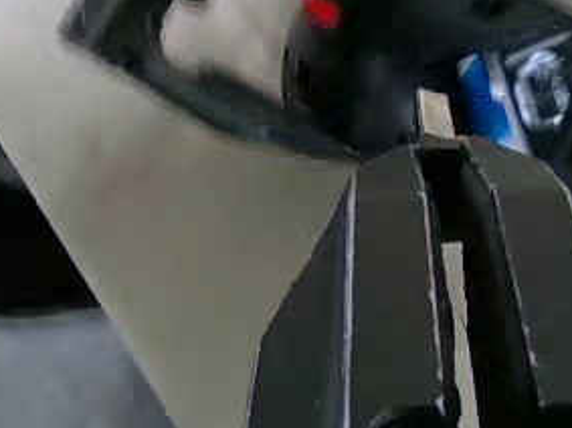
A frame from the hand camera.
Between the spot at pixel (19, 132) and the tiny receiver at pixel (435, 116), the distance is 207 mm.
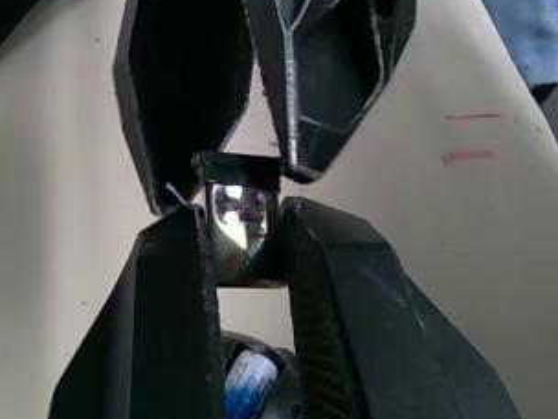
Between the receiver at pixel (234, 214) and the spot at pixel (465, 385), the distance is 42 mm.
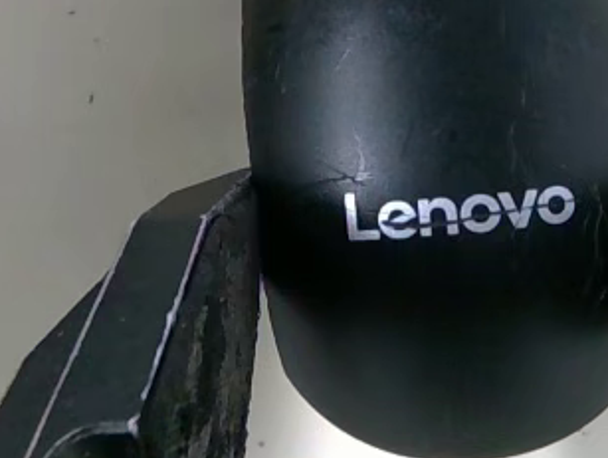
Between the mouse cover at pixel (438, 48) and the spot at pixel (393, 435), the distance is 46 mm.
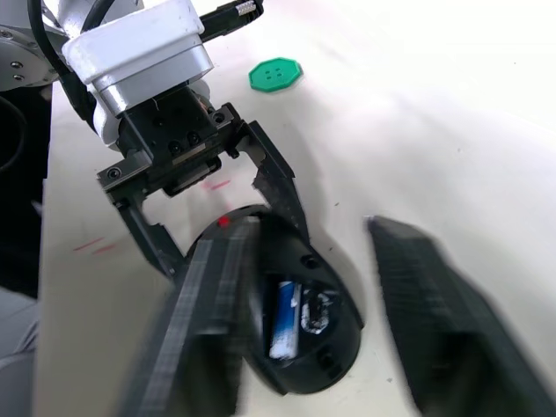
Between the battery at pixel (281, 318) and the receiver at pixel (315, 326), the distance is 16 mm.
